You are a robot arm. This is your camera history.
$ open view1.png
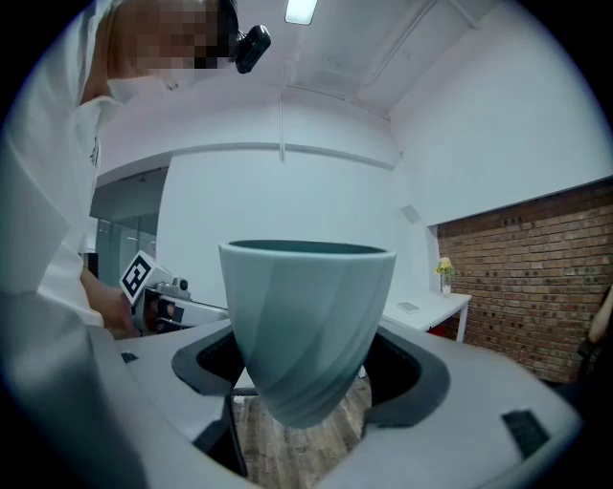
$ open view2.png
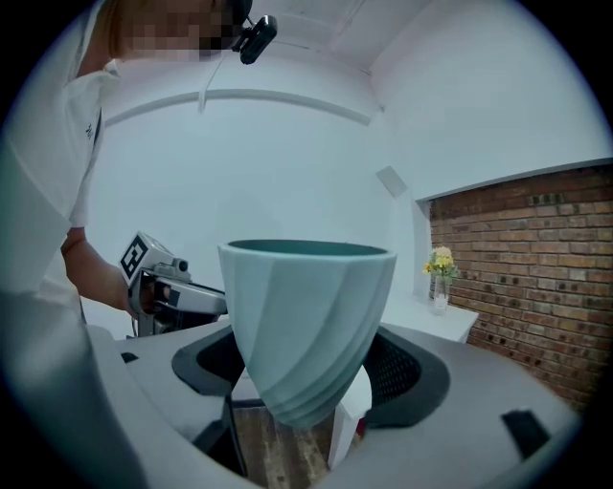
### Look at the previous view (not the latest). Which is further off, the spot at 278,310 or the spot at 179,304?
The spot at 179,304.

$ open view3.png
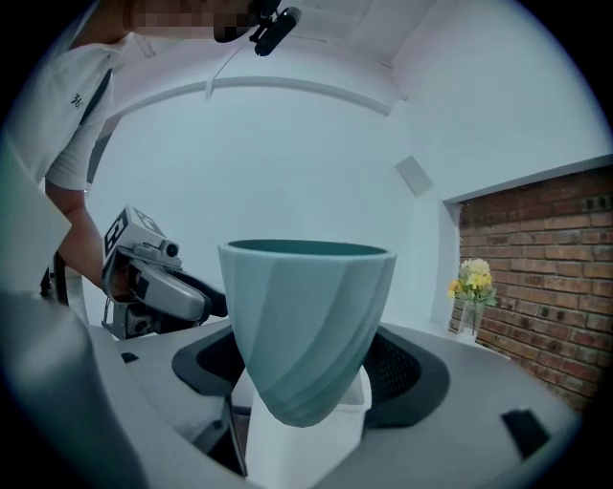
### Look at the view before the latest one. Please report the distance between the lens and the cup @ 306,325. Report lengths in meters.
0.053 meters.

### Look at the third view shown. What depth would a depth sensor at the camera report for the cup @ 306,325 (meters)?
0.053 meters.

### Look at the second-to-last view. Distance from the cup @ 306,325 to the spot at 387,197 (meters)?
1.073 meters.

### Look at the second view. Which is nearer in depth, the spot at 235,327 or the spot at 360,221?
The spot at 235,327.

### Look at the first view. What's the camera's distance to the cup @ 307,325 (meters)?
0.053 meters.

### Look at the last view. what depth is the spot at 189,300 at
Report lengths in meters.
0.093 meters.

